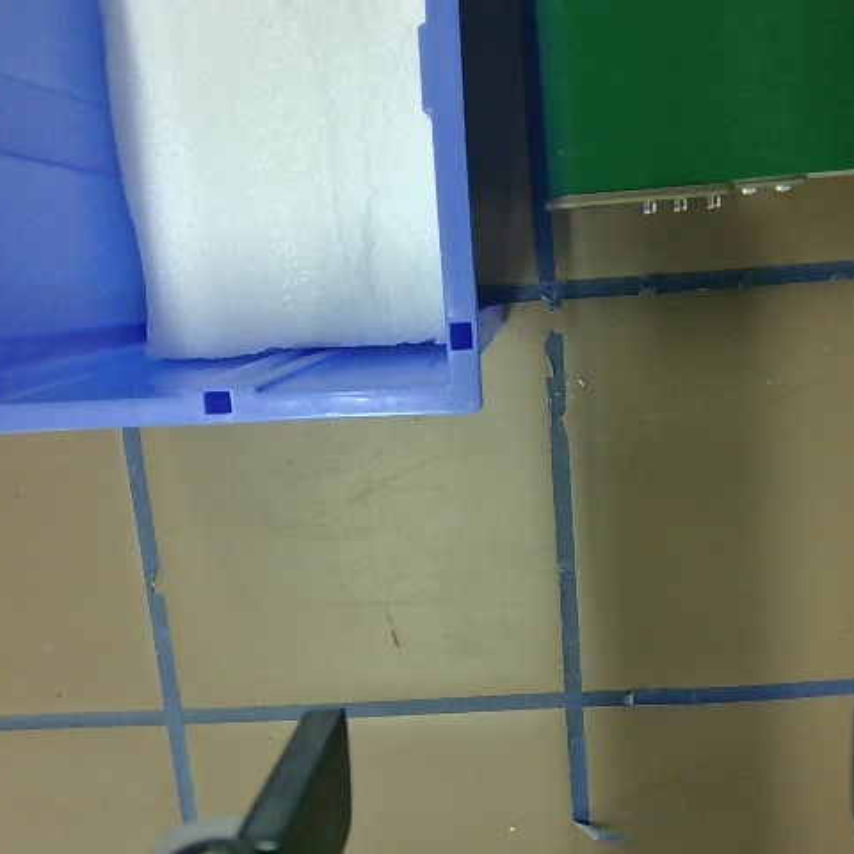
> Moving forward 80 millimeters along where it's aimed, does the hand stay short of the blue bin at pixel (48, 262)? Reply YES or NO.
YES
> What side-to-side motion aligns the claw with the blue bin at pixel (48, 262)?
My estimate is 221 millimeters to the left.
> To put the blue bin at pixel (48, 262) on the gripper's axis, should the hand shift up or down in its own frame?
It's up.
